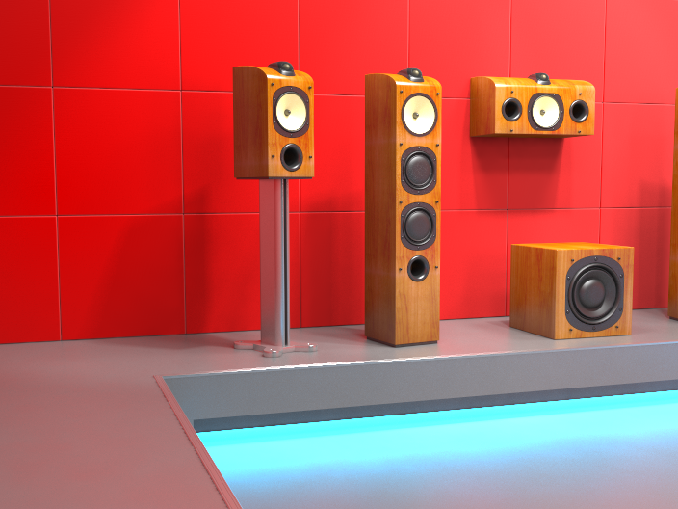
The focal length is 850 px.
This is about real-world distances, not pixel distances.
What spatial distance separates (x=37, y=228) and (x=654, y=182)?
9.47 feet

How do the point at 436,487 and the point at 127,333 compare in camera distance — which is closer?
the point at 436,487

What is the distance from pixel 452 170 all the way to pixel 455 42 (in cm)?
56

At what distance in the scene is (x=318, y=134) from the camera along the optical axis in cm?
366

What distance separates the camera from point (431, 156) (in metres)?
3.25

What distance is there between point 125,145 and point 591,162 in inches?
85.5

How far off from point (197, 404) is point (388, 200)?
1.06 meters

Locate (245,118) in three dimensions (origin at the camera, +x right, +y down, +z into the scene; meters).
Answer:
(-0.34, -0.50, 3.11)

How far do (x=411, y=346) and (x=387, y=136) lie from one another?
800 mm

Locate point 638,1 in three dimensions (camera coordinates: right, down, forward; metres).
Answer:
(1.42, -1.20, 4.13)

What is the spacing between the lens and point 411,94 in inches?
125

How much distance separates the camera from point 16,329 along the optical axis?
10.9ft

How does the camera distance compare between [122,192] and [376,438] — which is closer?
[376,438]

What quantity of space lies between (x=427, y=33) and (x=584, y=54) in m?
0.80

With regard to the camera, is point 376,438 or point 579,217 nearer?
point 376,438

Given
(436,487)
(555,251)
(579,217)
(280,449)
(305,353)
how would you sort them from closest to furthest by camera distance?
(436,487), (280,449), (305,353), (555,251), (579,217)

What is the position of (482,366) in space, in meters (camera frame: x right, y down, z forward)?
(0.52, 0.41, 3.10)

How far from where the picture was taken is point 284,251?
10.3ft

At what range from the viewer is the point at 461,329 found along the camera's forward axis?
12.0ft

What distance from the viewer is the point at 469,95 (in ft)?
12.7

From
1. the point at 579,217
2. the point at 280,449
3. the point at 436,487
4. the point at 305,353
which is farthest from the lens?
the point at 579,217

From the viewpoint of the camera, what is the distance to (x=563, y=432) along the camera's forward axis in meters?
3.00

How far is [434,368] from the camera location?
120 inches
